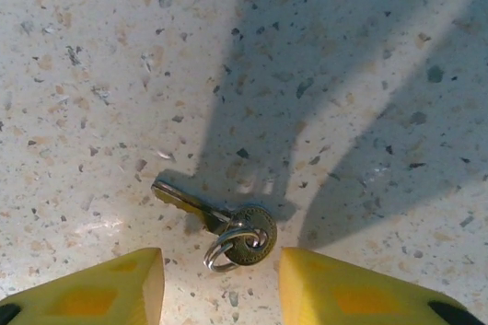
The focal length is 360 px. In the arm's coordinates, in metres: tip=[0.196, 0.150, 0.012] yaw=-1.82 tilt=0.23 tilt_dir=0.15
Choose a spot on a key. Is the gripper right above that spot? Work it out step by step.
Key: at (216, 224)
Where the gripper would land: (221, 266)
Error right in the image ≈ -0.002 m
Error up in the image ≈ 0.011 m
Image right, in the arm's axes = (cos(yaw), sin(yaw)) = (cos(-1.82), sin(-1.82)) = (-0.247, -0.969)
Image up, in the arm's axes = (-sin(yaw), cos(yaw)) = (0.969, -0.247)
Move = error right × image right + error up × image up = -0.002 × (-0.247, -0.969) + 0.011 × (0.969, -0.247) = (0.011, -0.001) m
New position = tip + move = (0.196, 0.150) + (0.011, -0.001) = (0.207, 0.149) m
Distance to move = √(0.011² + (-0.001)²) = 0.011 m
Lined up (within 0.02 m)? 0.011 < 0.02, so yes
